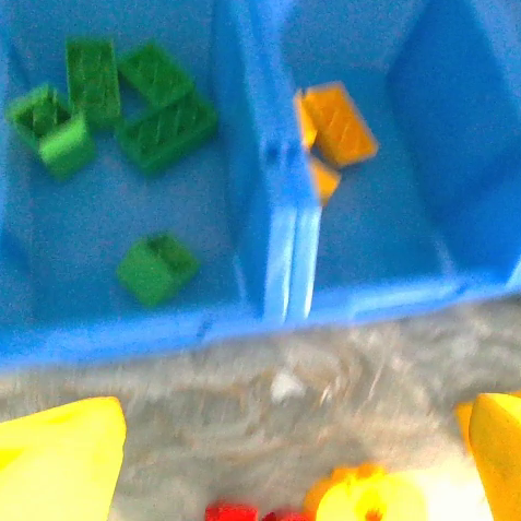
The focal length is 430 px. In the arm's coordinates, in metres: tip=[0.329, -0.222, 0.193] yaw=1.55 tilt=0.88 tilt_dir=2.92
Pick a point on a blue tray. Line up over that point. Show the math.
Blue tray: at (279, 270)
Spot straight below the gripper: (227, 436)
Gap right in the image: about 0.013 m
Gap up in the image: about 0.071 m
Image right, in the arm's axes = (cos(yaw), sin(yaw)) = (cos(1.55), sin(1.55)) = (0.021, 1.000)
Image up, in the arm's axes = (-sin(yaw), cos(yaw)) = (-1.000, 0.021)
Move = gap right * image right + gap up * image up = 0.013 * (0.021, 1.000) + 0.071 * (-1.000, 0.021) = (-0.071, 0.014) m
Target = tip + move = (0.329, -0.222) + (-0.071, 0.014) = (0.258, -0.208) m
Distance to move = sqrt((-0.071)^2 + 0.014^2) = 0.072 m
Lined up before moving (within 0.02 m)? 0.072 >= 0.02, so no
